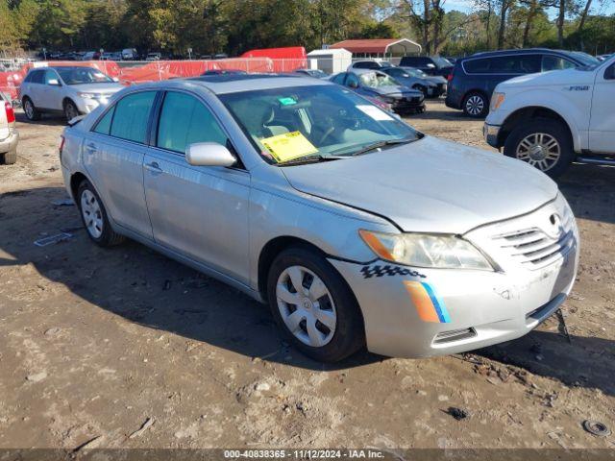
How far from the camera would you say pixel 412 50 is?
58656mm

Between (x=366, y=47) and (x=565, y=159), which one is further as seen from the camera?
(x=366, y=47)

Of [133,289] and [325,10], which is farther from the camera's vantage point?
[325,10]

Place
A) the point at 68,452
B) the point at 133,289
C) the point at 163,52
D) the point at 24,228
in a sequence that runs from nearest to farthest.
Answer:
the point at 68,452 → the point at 133,289 → the point at 24,228 → the point at 163,52

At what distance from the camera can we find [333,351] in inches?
119

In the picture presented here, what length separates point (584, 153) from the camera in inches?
261

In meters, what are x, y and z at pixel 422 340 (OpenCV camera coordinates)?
(0.59, 0.57, 2.69)

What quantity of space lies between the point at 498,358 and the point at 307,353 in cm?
116

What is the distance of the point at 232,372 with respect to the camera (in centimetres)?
317

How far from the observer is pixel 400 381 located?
9.89 ft

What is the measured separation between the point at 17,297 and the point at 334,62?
115ft

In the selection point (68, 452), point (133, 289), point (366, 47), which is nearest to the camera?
point (68, 452)

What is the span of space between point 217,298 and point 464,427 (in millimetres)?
2176

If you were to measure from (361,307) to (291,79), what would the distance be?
7.41ft

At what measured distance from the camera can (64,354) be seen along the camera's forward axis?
3.45 m

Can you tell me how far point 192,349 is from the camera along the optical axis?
345 centimetres

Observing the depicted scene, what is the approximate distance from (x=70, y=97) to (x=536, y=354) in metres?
13.8

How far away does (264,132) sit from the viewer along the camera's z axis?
356cm

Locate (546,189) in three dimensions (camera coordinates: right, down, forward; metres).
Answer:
(1.48, -0.25, 3.25)

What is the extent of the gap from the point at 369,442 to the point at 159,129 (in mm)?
2850

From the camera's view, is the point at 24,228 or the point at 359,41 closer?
the point at 24,228

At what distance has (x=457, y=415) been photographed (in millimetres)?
2715

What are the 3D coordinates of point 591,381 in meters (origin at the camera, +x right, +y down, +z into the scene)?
(1.60, 0.85, 2.94)
